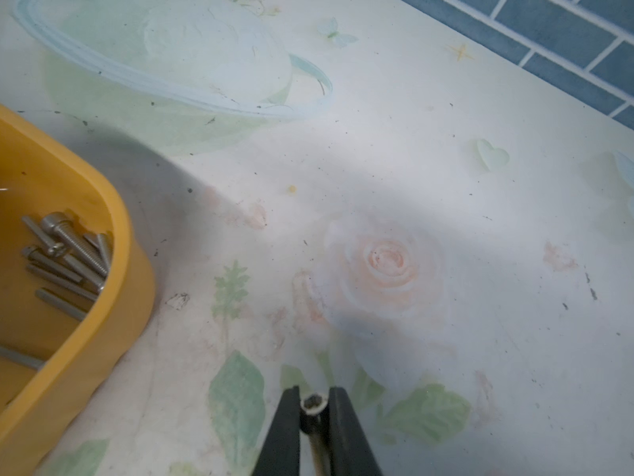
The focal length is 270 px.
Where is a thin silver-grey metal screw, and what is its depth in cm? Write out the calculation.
Pixel: (54, 223)
Edge pixels: (45, 215), (101, 258)
Size in pixels = √((101 − 45)² + (258 − 215)²) = 71 px
Actual size ≈ 4.1 cm
Distance = focal length × actual size / size in pixels = 270 × 4.1 / 71 = 15.6 cm
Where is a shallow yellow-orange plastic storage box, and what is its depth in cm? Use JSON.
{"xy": [15, 172], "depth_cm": 15.9}
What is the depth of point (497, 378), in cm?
17.8
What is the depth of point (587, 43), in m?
0.30
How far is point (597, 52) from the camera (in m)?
0.30
